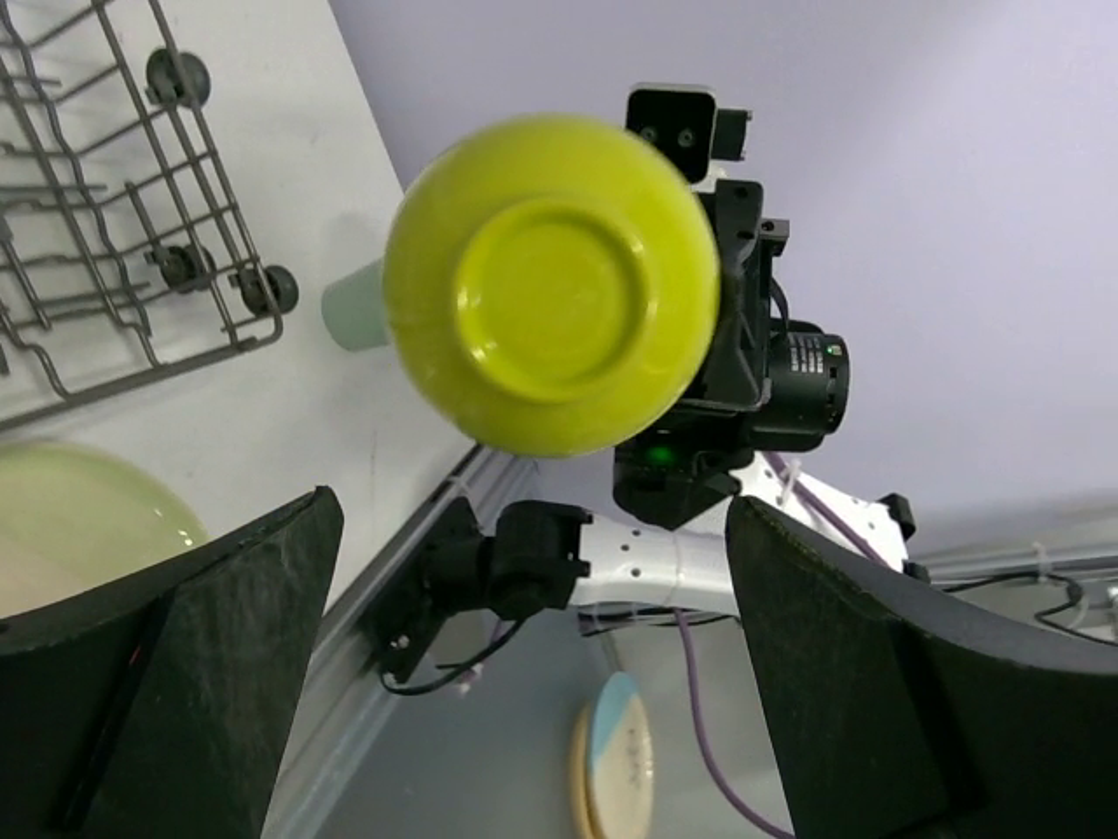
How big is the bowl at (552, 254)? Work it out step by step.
Physical span ≈ 9.3 cm
Edge pixels: (550, 116), (550, 455)
Span in pixels = 455 − 116 = 339 px
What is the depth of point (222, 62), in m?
0.515
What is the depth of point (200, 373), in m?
0.438
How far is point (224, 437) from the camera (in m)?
0.445
